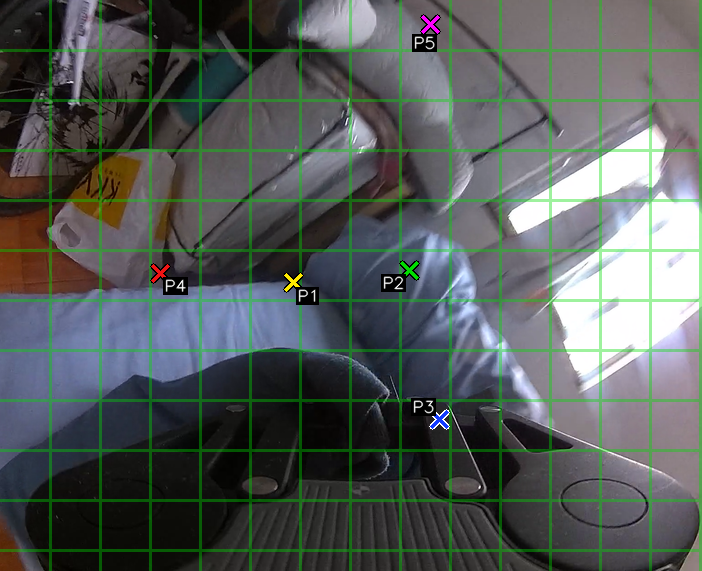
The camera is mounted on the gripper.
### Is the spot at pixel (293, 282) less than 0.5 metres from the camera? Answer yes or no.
No

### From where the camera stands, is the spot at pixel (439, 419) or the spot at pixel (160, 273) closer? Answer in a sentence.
The spot at pixel (439, 419) is the nearer one.

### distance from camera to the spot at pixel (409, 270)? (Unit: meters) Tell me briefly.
0.764 metres, roughly.

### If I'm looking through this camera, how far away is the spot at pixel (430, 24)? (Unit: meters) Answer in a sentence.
That's 1.150 metres.

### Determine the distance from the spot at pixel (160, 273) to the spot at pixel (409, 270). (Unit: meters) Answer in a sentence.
I'd say 0.629 metres.

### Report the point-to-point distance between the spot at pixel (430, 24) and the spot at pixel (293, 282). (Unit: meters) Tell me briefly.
Somewhere around 1.302 metres.

